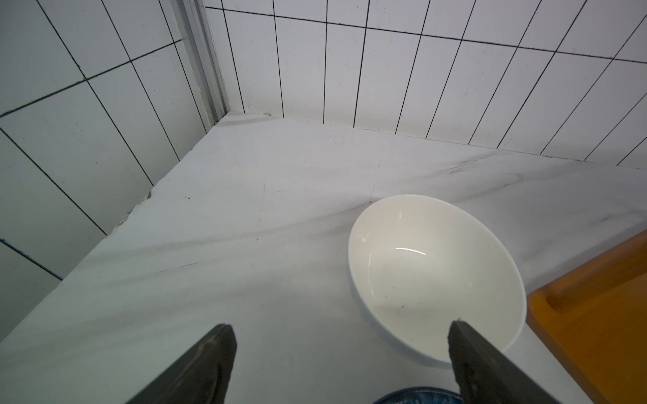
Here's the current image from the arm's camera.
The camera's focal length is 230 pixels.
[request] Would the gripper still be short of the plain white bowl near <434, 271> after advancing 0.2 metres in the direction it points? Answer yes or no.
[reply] No.
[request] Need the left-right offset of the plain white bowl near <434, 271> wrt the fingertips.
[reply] 8.9 centimetres right.
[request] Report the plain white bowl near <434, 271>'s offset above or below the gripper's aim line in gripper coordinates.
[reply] 5.3 centimetres down.
